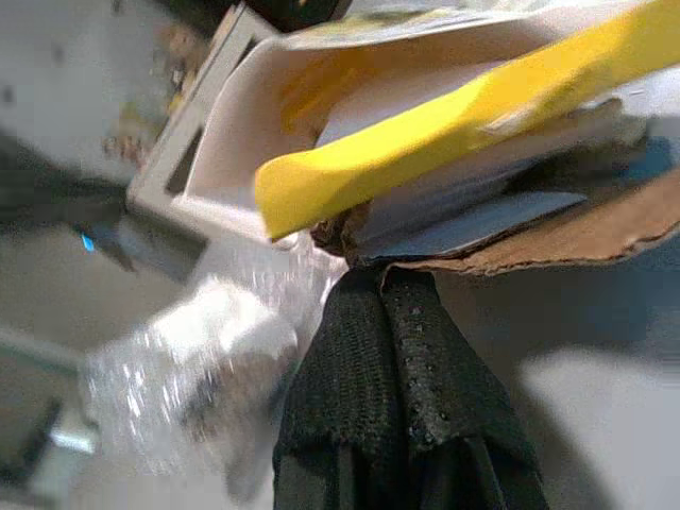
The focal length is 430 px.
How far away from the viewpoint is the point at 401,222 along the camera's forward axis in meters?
0.096

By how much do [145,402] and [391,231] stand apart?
5.60 inches

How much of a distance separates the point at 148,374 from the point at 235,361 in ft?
0.121

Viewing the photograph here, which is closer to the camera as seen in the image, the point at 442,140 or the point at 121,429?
the point at 442,140

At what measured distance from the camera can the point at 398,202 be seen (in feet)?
0.306

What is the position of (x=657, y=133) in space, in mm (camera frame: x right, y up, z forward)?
(80, 30, 109)

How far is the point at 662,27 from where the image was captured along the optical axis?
0.071m

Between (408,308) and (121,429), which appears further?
(121,429)

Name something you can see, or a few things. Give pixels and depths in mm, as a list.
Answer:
- yellow bag [445, 126]: 76 mm
- brown cardboard [554, 228]: 91 mm

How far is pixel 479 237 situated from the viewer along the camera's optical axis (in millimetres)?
91

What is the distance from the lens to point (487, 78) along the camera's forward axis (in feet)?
0.251

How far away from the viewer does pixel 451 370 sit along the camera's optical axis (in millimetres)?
62

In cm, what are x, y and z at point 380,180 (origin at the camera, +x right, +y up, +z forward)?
(0.7, 1.3, 7.9)

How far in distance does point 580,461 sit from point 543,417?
1.1 cm

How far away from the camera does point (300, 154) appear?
0.083 metres

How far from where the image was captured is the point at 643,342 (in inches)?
3.24

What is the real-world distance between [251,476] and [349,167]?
16.1cm

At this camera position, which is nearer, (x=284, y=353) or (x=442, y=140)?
(x=442, y=140)
